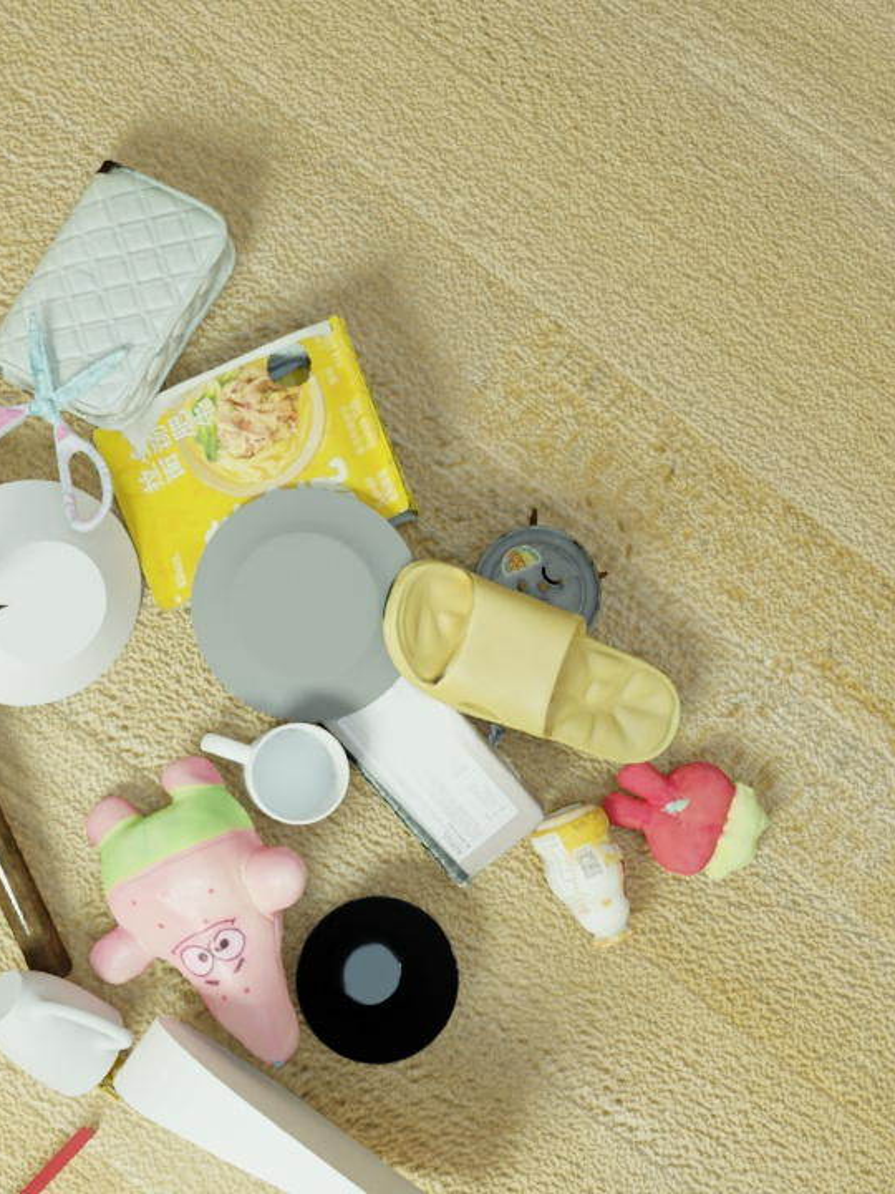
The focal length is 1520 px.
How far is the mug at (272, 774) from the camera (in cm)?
115.3
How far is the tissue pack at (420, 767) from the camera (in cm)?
118.7
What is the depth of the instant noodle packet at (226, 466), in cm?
119.1
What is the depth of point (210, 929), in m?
1.081
